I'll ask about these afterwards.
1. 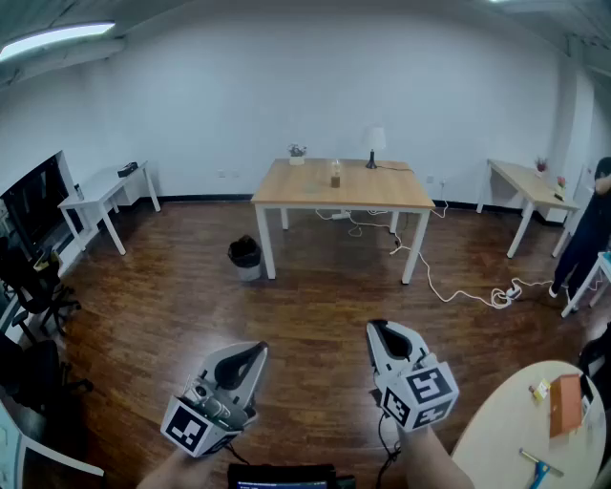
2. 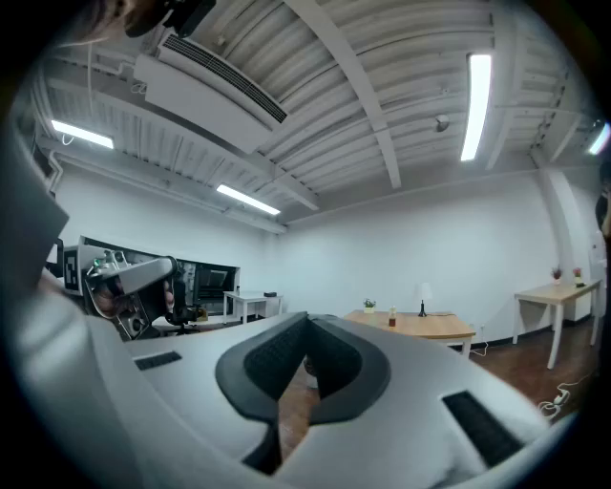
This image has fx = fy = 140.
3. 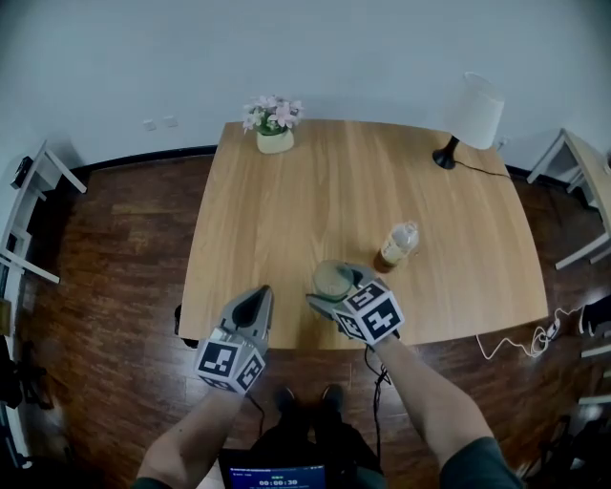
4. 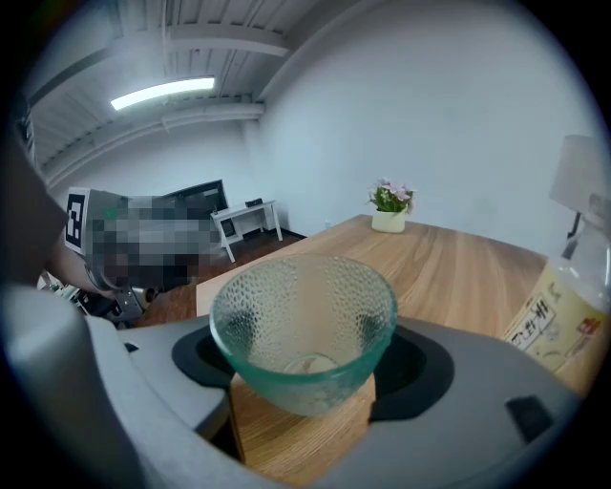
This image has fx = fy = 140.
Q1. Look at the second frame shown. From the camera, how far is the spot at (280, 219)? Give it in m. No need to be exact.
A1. About 3.2 m.

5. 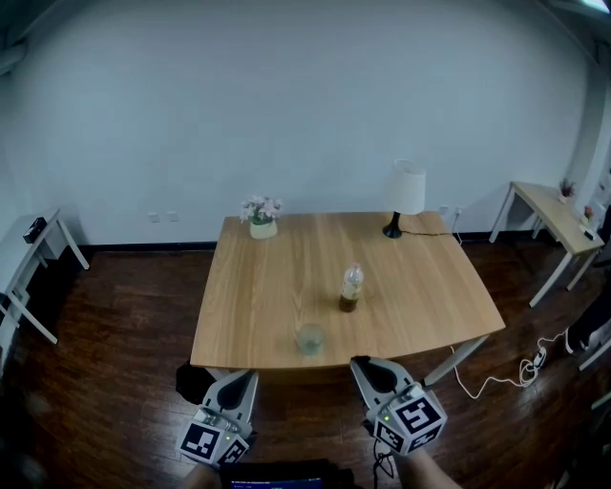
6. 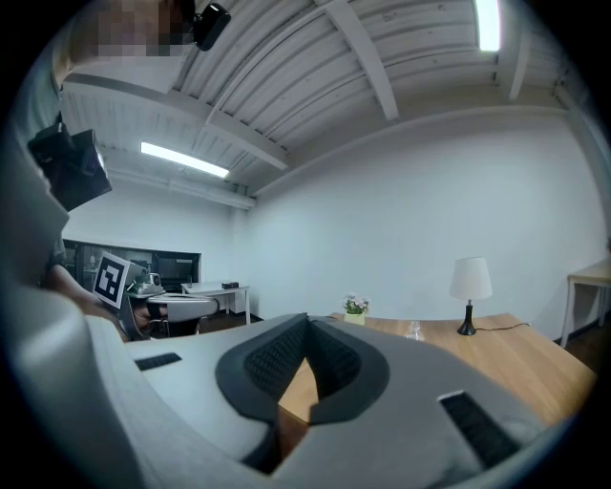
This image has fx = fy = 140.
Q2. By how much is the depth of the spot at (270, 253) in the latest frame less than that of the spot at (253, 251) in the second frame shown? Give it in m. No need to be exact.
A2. 1.1 m.

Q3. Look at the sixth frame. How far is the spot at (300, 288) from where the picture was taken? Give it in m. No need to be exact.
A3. About 1.6 m.

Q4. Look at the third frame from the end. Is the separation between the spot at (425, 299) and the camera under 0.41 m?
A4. Yes.

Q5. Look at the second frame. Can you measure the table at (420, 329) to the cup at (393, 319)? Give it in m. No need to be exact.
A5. About 0.2 m.

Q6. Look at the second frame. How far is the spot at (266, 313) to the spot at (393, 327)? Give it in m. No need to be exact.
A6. About 2.6 m.

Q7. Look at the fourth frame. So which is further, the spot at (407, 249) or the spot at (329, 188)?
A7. The spot at (329, 188).

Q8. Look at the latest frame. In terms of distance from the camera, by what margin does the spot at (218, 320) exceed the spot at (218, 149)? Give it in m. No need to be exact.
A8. About 0.4 m.

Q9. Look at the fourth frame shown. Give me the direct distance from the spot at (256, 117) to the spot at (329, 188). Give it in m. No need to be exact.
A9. About 1.7 m.

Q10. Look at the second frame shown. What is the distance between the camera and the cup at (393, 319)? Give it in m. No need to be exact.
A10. About 0.9 m.

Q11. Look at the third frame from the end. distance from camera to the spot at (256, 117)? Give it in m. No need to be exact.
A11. About 1.8 m.

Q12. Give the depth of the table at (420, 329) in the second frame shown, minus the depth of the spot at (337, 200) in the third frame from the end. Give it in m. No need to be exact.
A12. -0.6 m.

